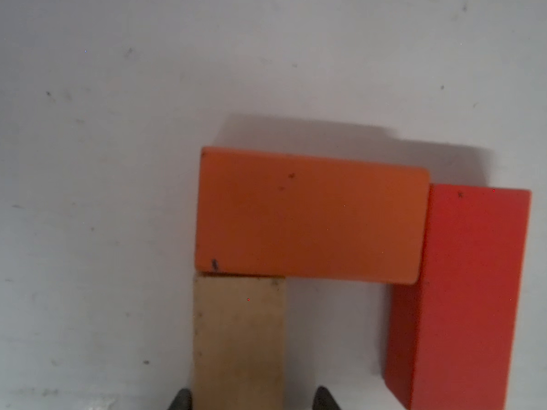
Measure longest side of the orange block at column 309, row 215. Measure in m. ~0.059 meters
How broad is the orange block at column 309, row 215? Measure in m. ~0.029 meters
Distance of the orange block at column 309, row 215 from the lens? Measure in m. ~0.078 meters
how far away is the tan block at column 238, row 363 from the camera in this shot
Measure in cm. ~8.2 centimeters
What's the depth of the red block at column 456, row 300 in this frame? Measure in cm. ~8.3 centimeters
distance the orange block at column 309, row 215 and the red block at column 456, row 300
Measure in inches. ~1.8 inches
